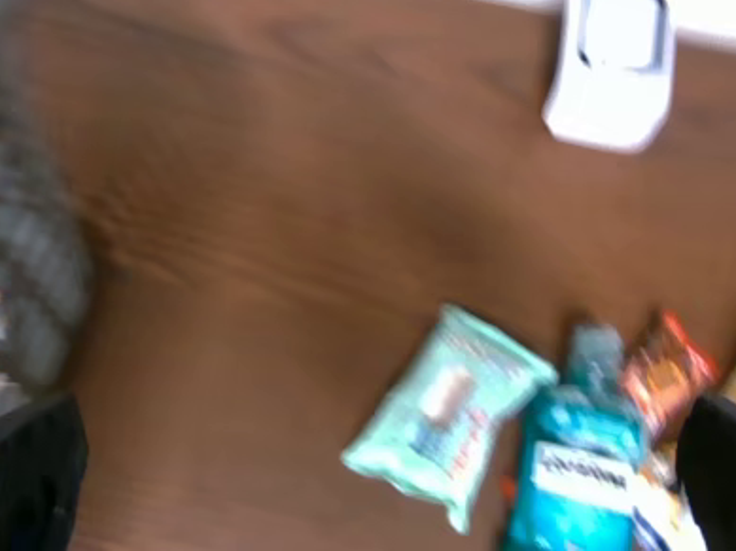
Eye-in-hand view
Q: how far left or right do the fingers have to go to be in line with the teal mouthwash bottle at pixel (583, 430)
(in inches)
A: right by 4.8 in
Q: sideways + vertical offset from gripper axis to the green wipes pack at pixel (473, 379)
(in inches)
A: right by 2.4 in, down by 7.6 in
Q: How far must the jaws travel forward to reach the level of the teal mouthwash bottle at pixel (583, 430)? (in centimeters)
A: 20.1 cm
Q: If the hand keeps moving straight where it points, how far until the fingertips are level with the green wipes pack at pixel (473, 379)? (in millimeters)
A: 230 mm
